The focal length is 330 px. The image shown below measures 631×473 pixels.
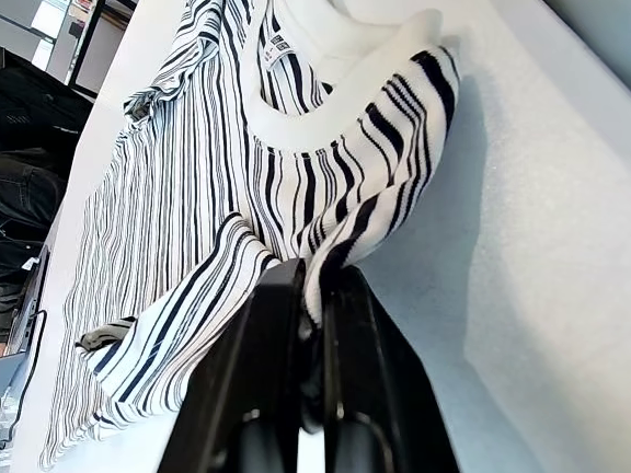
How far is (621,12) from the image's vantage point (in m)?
0.079

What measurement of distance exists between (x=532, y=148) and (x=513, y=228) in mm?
22

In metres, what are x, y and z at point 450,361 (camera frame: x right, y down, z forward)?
(0.036, 0.033, 0.085)

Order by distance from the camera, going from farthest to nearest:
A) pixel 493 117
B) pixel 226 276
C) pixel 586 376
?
pixel 226 276 > pixel 493 117 > pixel 586 376

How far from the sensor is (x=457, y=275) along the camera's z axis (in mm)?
89

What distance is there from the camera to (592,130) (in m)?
0.078

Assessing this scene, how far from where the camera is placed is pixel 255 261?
13.4 centimetres

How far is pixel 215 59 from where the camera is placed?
0.256m

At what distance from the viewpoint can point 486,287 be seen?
8.4 centimetres

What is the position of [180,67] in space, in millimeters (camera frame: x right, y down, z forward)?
(-115, -144, 295)

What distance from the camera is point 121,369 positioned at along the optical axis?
159mm

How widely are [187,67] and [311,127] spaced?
204 mm

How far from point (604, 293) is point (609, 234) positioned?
0.013 metres

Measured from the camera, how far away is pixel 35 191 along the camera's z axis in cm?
90.6

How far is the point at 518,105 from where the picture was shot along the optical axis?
91 mm

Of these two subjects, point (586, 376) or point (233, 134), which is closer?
point (586, 376)

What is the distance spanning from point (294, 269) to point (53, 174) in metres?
1.128

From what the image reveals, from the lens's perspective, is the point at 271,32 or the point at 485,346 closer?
the point at 485,346

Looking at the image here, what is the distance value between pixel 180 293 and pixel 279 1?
6.46 inches

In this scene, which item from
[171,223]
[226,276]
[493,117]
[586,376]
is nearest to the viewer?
[586,376]

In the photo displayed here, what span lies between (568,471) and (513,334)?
0.028 metres

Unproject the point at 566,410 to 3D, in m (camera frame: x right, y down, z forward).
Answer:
(0.053, 0.036, 0.066)

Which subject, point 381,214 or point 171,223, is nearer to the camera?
point 381,214
